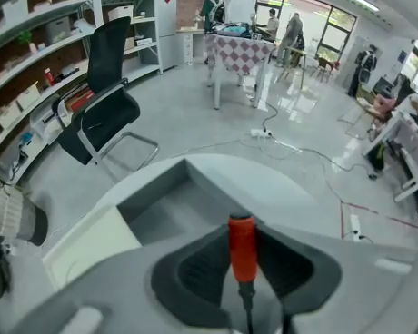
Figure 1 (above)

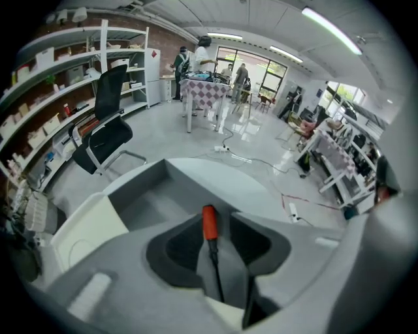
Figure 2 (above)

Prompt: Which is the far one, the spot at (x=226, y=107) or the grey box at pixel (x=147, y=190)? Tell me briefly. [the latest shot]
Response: The spot at (x=226, y=107) lies farther out.

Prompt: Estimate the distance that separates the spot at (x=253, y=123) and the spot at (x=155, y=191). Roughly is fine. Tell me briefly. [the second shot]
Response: It's about 2.8 m.

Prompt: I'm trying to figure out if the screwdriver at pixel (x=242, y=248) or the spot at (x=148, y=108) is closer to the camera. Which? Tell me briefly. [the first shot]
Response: The screwdriver at pixel (x=242, y=248) is nearer.

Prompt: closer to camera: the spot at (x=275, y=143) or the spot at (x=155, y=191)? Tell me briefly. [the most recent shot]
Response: It's the spot at (x=155, y=191).

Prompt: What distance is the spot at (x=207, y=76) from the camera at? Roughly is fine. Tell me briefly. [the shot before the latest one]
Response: Roughly 2.2 m.

